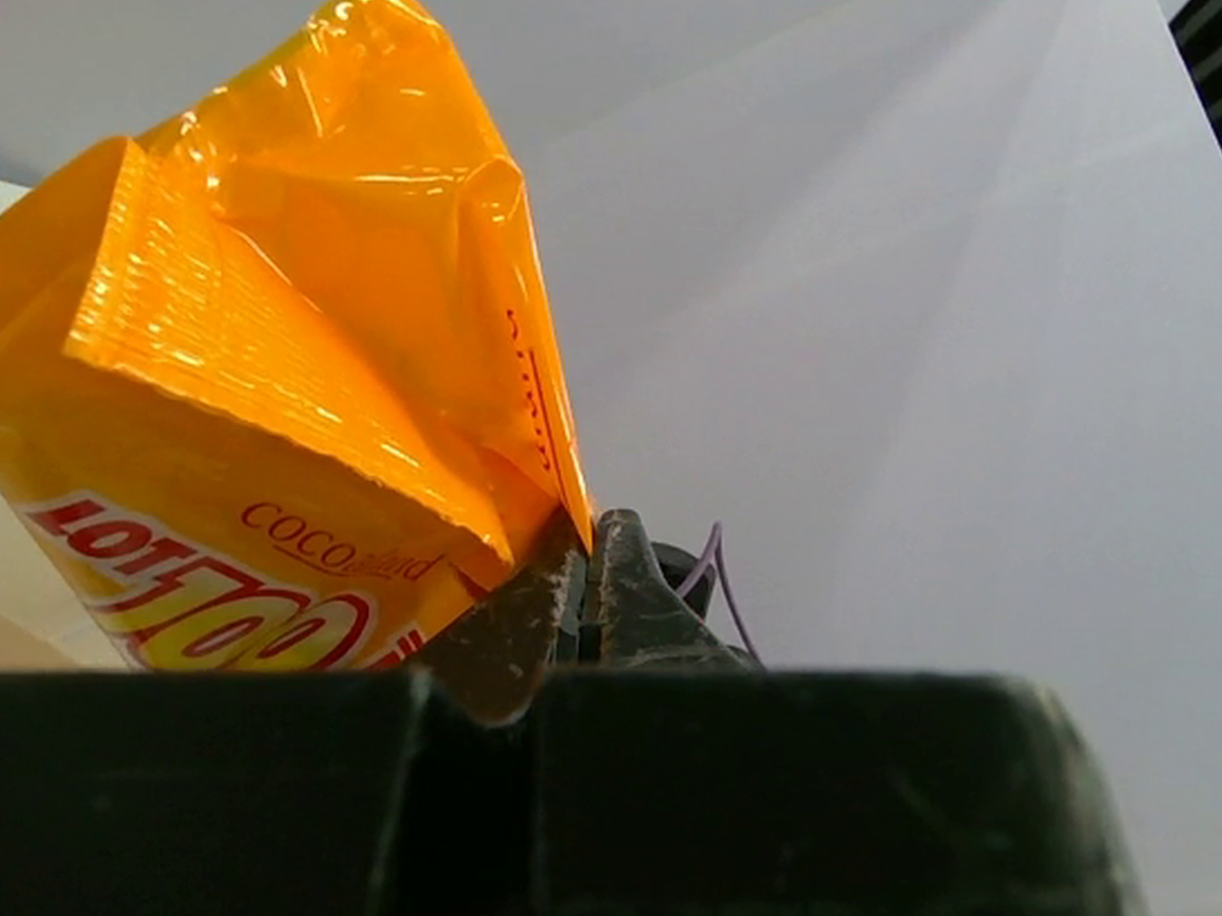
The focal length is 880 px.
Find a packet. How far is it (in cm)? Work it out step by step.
Location: (251, 363)
Opposite edges: (36, 536), (531, 224)
Size in the image = sqrt((531 - 36)^2 + (536 - 224)^2) = 585 px
Physical size: about 7.7 cm
Depth = focal length * physical size / size in the image = 880 * 7.7 / 585 = 11.6 cm
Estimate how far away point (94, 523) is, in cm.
11.1
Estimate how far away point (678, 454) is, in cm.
97.4
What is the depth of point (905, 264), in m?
0.890
